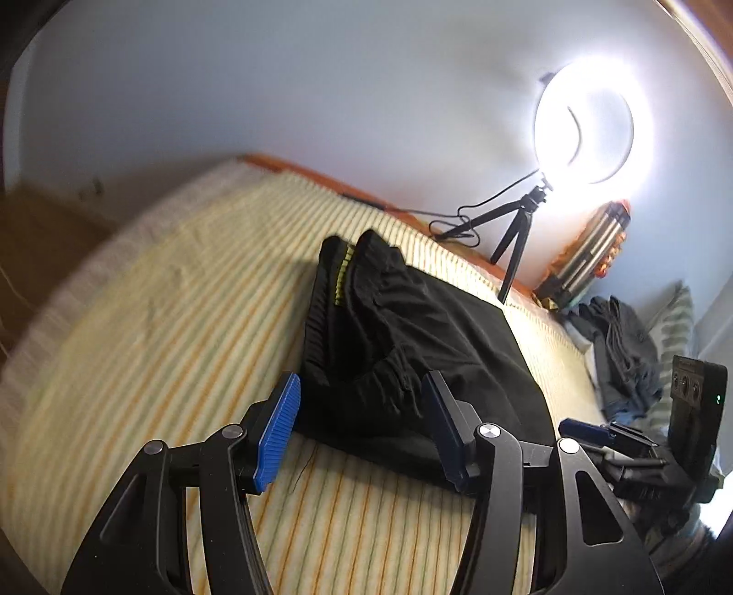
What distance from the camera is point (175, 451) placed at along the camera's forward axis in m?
0.064

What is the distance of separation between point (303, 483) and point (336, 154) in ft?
1.515

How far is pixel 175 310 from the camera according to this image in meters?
0.154

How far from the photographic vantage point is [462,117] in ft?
1.182

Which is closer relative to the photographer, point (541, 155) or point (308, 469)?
point (308, 469)

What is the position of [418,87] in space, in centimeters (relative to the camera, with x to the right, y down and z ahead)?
(9.1, -33.8, 33.8)

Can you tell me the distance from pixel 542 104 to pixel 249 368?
497 millimetres

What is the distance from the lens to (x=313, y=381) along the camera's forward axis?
5.35 inches

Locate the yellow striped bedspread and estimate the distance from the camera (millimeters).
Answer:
(151, 330), 135 millimeters

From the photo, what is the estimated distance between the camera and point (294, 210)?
30.9 centimetres

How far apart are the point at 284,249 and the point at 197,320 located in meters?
0.114

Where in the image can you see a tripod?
(518, 234)

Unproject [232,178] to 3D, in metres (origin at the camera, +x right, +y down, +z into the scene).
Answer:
(-0.166, -0.162, 0.311)

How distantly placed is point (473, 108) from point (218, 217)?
409mm

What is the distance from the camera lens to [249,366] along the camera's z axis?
0.155 m

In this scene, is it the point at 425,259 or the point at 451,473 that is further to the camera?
the point at 425,259

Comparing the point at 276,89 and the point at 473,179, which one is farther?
the point at 473,179

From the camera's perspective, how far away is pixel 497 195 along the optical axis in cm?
44.2

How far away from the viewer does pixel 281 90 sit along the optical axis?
35.0cm
